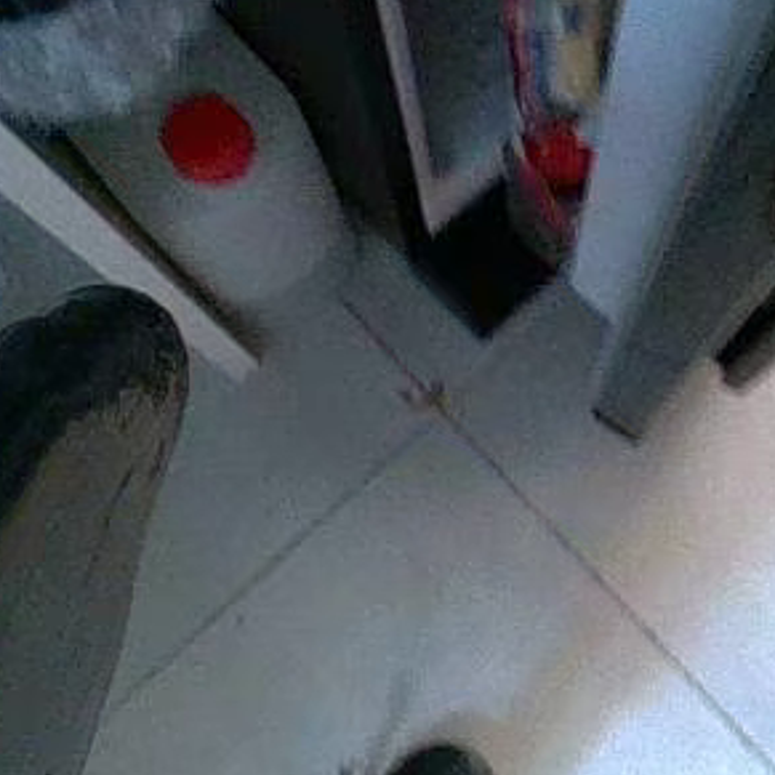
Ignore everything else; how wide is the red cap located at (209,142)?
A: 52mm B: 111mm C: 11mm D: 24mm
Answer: A
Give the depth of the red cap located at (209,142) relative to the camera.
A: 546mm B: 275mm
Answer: A
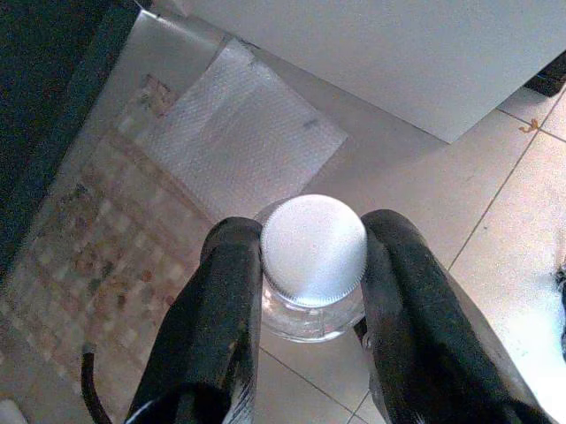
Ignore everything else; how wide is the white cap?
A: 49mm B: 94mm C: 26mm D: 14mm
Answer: C
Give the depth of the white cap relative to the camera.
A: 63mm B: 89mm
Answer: B
